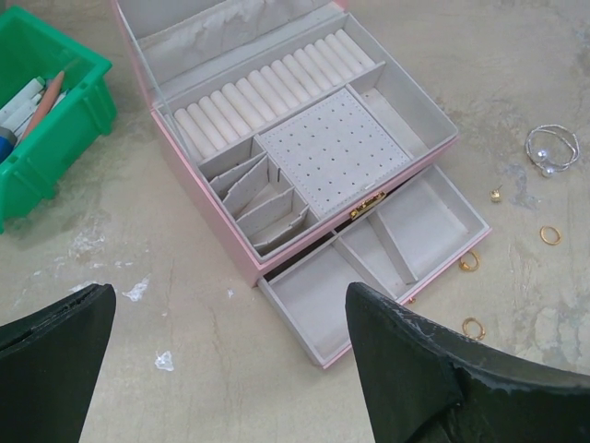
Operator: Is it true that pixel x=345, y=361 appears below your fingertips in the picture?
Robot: yes
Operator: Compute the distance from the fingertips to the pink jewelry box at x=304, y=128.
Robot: 0.246 metres
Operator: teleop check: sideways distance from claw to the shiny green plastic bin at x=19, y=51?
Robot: left by 0.223 metres
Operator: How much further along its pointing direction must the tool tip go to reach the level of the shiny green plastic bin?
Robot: 0.314 metres
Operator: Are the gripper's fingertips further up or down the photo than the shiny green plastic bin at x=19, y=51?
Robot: down
